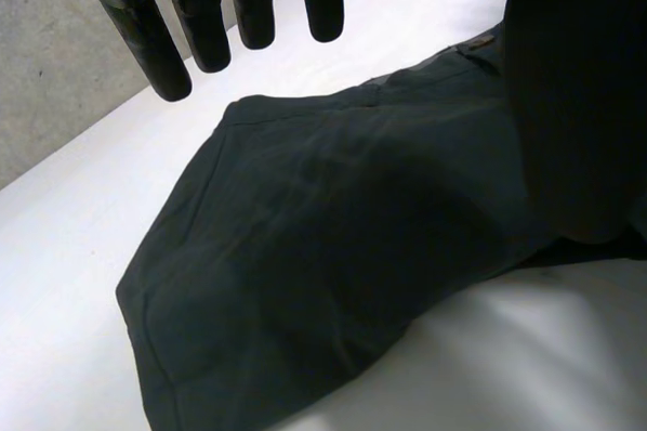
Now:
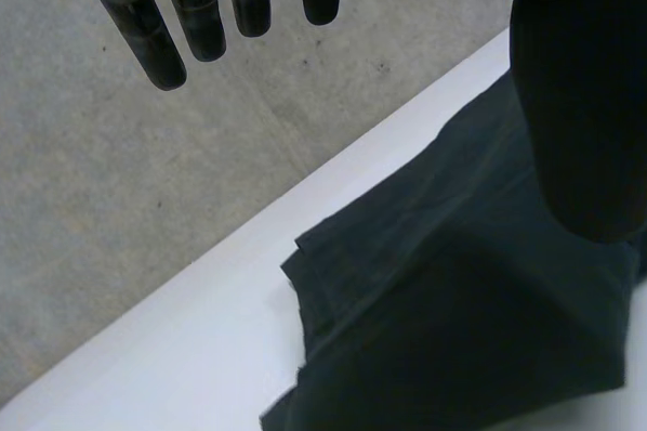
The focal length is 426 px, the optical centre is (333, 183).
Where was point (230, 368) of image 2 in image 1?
[122, 211]
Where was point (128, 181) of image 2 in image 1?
[0, 46]
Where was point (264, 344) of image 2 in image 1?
[149, 192]
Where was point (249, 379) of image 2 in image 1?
[137, 217]
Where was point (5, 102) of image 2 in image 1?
out of view
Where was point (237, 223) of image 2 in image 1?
[126, 95]
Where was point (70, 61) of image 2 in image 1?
out of view
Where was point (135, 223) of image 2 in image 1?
[16, 91]
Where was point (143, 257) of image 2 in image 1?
[29, 125]
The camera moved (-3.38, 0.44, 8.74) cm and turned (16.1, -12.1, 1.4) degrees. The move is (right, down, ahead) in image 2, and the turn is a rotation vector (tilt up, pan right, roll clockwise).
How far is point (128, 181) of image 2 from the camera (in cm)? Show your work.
Same point in image 1: (0, 46)
Lens distortion: small
With the camera's turn undone = (0, 46) rotated by (-16.1, 12.1, -1.4) degrees = (135, 185)
Disparity in x = 135 − 128 = 7 px, too small to triangulate
Depth ≈ 60.7 cm
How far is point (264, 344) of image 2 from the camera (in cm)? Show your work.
Same point in image 1: (149, 192)
Lens distortion: small
With the camera's turn undone = (149, 192) rotated by (-16.1, 12.1, -1.4) degrees = (244, 315)
Disparity in y = 315 − 344 = -29 px
Pixels from centre = 315 − 183 = 132 px
Depth = (focal length × move down − pixels from centre × move ahead) / disparity = (426 × 0.44 − 132 × 8.74) / (-29) = (187.44 − 1153.68) / (-29) = -966.24 / (-29) = 33.3 cm
